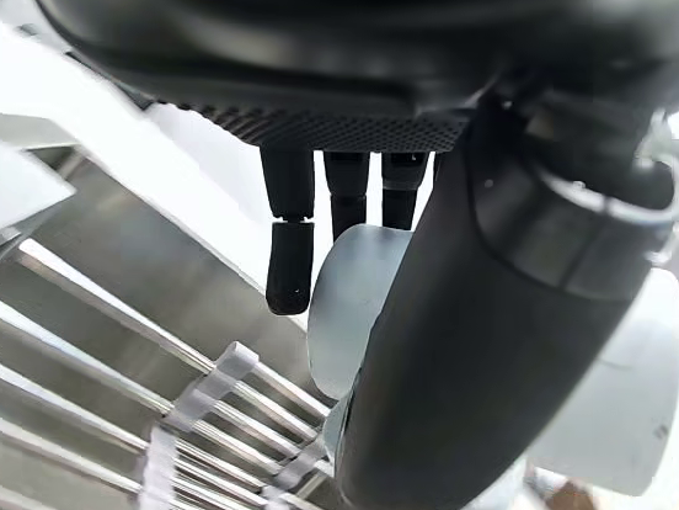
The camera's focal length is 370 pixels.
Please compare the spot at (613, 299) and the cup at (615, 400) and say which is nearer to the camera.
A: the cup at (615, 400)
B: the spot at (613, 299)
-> B
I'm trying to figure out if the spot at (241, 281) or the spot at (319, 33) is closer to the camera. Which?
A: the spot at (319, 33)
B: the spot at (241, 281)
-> A
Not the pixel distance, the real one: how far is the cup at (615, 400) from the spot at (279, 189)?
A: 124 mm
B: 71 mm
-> A
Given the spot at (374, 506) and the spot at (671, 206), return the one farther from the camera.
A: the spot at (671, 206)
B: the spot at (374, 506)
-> B
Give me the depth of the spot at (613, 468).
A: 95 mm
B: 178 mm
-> A
